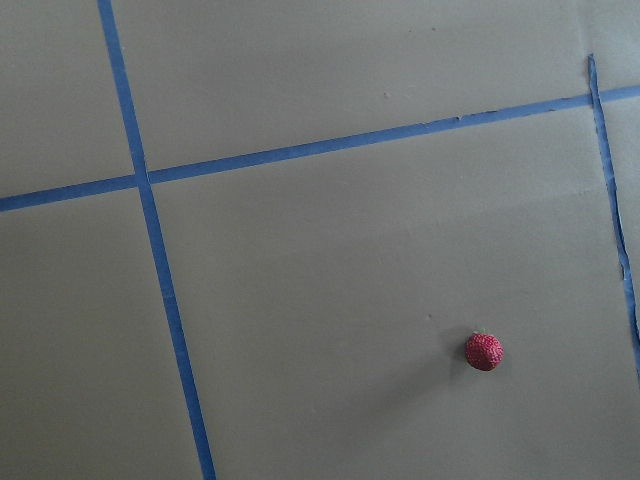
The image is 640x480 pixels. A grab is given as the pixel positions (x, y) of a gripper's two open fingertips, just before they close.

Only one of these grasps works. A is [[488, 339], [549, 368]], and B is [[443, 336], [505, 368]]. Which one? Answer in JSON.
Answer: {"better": "B", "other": "finger_hits_object"}

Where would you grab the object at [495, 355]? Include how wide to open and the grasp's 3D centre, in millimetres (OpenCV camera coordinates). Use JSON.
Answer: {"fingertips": [[441, 374], [512, 325]], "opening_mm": 76, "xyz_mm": [134, 91, 396]}

